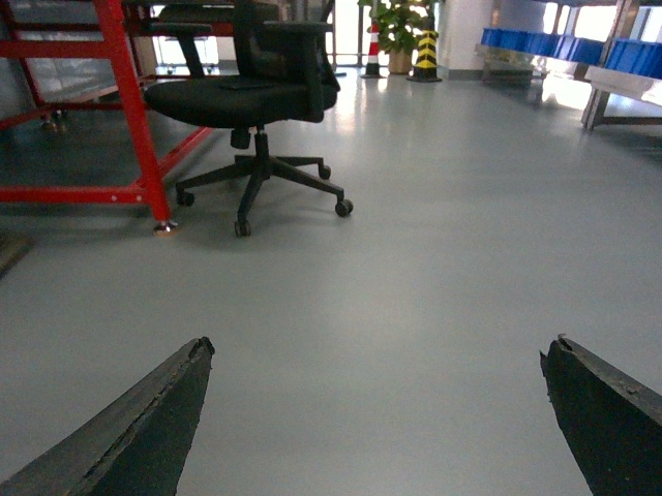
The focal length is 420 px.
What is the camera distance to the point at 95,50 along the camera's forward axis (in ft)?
3.560

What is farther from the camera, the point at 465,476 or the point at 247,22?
the point at 247,22

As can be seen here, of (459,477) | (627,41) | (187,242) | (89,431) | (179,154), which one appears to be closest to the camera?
(89,431)

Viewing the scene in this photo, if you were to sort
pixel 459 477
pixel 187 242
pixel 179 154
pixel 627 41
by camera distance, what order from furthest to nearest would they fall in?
pixel 627 41
pixel 179 154
pixel 187 242
pixel 459 477

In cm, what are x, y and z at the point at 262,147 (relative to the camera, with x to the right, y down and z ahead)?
(-27.7, -40.7, 151.8)

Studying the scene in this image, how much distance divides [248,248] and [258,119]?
1.293 ft

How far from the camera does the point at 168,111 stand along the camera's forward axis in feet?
4.139

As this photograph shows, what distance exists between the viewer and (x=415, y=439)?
0.737 m

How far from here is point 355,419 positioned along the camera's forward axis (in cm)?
77.6

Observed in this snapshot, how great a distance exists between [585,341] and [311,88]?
39.45 inches

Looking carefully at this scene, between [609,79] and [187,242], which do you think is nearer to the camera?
[187,242]

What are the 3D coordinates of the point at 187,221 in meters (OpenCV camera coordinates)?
(-0.537, -0.131, 1.483)

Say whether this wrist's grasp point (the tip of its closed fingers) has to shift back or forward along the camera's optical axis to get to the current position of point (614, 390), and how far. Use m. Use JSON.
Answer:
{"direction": "back", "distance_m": 0.024}

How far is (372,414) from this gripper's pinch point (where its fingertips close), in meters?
0.737

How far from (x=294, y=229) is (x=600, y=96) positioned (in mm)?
2212

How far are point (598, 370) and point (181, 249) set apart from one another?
4.419 ft

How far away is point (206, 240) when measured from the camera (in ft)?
4.462

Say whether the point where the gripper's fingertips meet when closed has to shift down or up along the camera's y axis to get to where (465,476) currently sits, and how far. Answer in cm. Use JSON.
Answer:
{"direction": "down", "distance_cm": 33.7}

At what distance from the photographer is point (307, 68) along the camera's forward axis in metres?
1.214

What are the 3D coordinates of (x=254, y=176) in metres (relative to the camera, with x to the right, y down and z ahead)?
(-0.292, -0.290, 1.466)

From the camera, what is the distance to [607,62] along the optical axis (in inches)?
89.06

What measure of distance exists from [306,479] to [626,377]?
696 millimetres

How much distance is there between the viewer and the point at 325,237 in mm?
1379

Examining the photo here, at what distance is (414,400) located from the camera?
811 millimetres

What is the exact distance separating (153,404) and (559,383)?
0.086m

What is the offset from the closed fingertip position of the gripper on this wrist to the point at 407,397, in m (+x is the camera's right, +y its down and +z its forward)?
(0.128, 0.253, 0.717)

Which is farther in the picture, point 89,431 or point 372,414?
point 372,414
